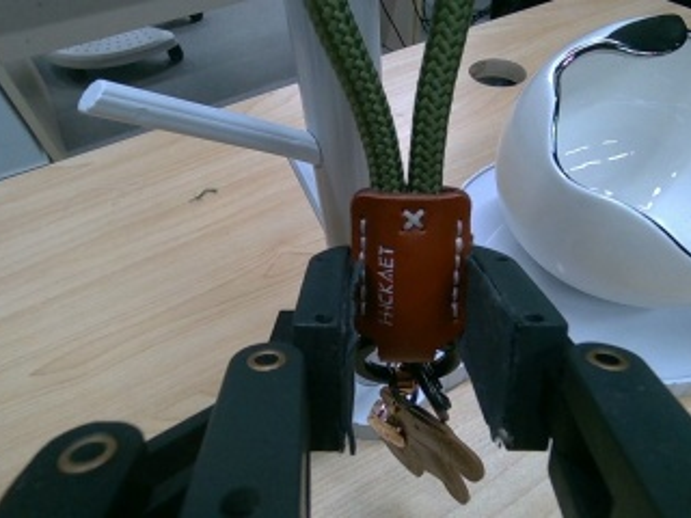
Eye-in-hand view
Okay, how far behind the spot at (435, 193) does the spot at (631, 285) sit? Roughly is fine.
10 cm
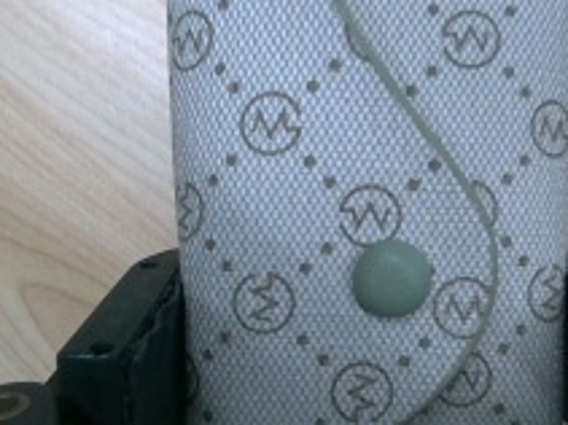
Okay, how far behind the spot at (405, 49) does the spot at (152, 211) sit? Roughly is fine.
12 cm
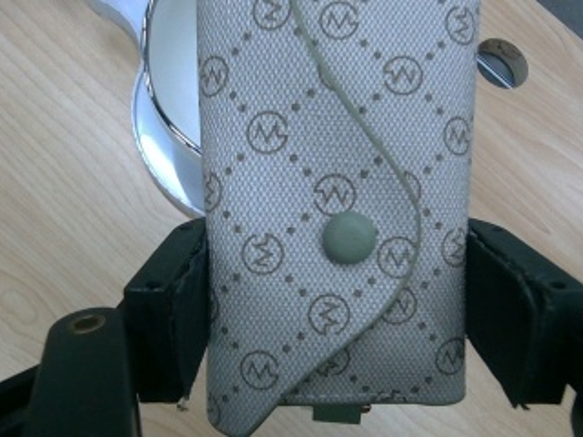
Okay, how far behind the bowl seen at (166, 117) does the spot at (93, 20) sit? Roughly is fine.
9 cm
